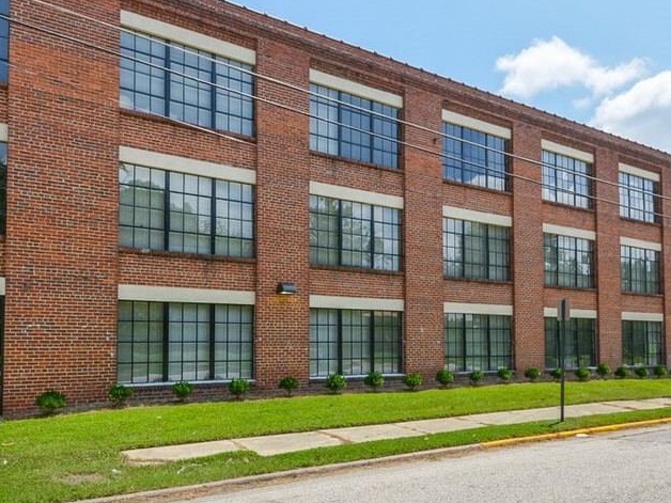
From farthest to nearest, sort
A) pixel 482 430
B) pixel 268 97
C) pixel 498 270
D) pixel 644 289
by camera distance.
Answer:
1. pixel 644 289
2. pixel 498 270
3. pixel 268 97
4. pixel 482 430

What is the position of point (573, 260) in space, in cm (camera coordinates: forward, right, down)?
(2705, 935, 33)

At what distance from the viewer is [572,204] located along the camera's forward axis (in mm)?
27386

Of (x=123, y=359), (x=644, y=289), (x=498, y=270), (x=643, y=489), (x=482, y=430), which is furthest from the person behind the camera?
(x=644, y=289)

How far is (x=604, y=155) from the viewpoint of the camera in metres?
28.7

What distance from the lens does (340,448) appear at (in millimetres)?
10705

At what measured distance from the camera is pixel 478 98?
23877mm

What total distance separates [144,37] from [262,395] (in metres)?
9.41

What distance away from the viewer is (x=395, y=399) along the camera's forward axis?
17.1 meters

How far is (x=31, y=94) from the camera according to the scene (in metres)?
14.6

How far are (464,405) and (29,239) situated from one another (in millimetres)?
10447

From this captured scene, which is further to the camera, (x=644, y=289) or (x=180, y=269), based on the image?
(x=644, y=289)

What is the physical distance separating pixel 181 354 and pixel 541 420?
8437 mm

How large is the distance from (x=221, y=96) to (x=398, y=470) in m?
11.6

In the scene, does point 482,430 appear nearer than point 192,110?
Yes

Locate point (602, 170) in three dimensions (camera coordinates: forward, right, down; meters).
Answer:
(28.51, 11.06, -3.38)

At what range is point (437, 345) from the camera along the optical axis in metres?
21.9

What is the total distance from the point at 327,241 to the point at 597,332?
13.5 m

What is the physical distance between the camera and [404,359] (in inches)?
828

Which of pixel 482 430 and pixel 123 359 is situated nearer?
pixel 482 430

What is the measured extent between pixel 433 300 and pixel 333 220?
4.46 m

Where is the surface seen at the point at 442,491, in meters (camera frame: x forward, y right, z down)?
(8.07, 1.26, 2.81)

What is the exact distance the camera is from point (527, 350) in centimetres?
2462
